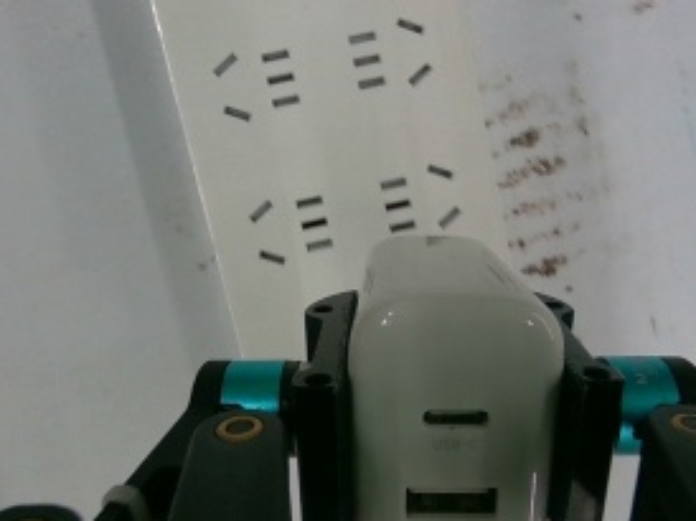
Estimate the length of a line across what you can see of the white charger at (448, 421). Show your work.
Physical size ≈ 2.9 cm
Endpoints: (354, 421), (552, 421)
Apparent size = 552 - 354 = 198 px
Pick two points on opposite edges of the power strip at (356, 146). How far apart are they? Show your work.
Physical size ≈ 8.4 cm
Endpoints: (199, 184), (480, 117)
Apparent size = √((480 - 199)² + (184 - 117)²) = 289 px
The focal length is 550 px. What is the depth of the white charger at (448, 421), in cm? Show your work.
Depth = focal length × physical size / apparent size = 550 × 2.9 / 198 = 8.1 cm
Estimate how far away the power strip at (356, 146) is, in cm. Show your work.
Depth = focal length × physical size / apparent size = 550 × 8.4 / 289 = 16.0 cm
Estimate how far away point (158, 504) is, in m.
0.071
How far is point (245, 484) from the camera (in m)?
0.061
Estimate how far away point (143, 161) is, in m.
0.184
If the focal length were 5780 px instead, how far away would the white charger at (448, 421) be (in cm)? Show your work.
Depth = focal length × physical size / apparent size = 5780 × 2.9 / 198 = 84.7 cm
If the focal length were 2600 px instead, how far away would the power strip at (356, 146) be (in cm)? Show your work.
Depth = focal length × physical size / apparent size = 2600 × 8.4 / 289 = 75.6 cm
